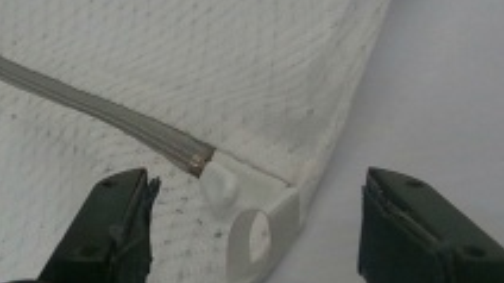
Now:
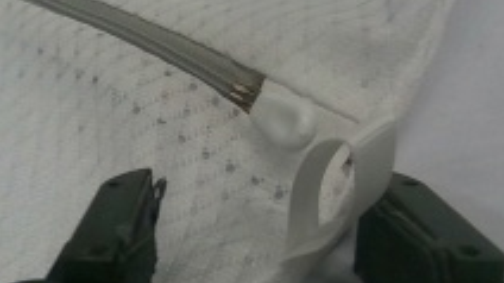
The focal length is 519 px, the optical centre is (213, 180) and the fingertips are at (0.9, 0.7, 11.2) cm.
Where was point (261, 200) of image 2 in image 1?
[208, 243]
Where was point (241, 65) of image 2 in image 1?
[197, 140]
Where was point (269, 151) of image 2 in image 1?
[212, 207]
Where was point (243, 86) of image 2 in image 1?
[199, 156]
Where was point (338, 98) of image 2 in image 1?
[270, 162]
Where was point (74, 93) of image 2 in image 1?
[72, 166]
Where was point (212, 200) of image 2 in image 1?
[172, 241]
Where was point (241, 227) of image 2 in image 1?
[193, 263]
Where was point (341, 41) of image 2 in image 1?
[272, 119]
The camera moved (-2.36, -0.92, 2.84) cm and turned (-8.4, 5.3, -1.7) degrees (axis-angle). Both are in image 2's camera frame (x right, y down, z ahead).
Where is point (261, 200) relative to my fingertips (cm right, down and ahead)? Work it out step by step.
Match in image 1: (208, 243)
Lens distortion: small
Without the rotation = (208, 243) rotated by (8.4, -5.3, 1.7) degrees = (159, 166)
Disparity in x = 159 − 261 = -102 px
Pixels from centre = 159 − 213 = -54 px
Depth = (focal length × move right − pixels from centre × move ahead) / disparity = (519 × (-2.36) − (-54) × 2.84) / (-102) = (-1224.84 − (-153.36)) / (-102) = -1071.48 / (-102) = 10.5 cm
Right of the camera = (x − centre x) × depth / focal length = (261 − 213) × 10.5 / 519 = 1.0 cm
Down from the camera = (y − centre y) × depth / focal length = (200 − 180) × 10.5 / 519 = 0.4 cm
Offset = (right, down, depth) − fingertips = (1.0, 0.4, 10.5) − (0.9, 0.7, 11.2) = (0.1, -0.3, -0.7) cm
If I closed now, would that point be between the fingertips? yes
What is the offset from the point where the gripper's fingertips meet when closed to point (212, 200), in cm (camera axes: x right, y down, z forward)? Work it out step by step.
Match in image 1: (172, 241)
Lens distortion: small
Without the rotation = (172, 241) rotated by (8.4, -5.3, 1.7) degrees = (123, 163)
Disparity in x = 123 − 212 = -89 px
Pixels from centre = 123 − 213 = -90 px
Depth = (focal length × move right − pixels from centre × move ahead) / disparity = (519 × (-2.36) − (-90) × 2.84) / (-89) = (-1224.84 − (-255.6)) / (-89) = -969.24 / (-89) = 10.9 cm
Right of the camera = (x − centre x) × depth / focal length = (212 − 213) × 10.9 / 519 = 0.0 cm
Down from the camera = (y − centre y) × depth / focal length = (200 − 180) × 10.9 / 519 = 0.4 cm
Offset = (right, down, depth) − fingertips = (0.0, 0.4, 10.9) − (0.9, 0.7, 11.2) = (-0.9, -0.3, -0.3) cm
If I closed now, would that point be between the fingertips? yes
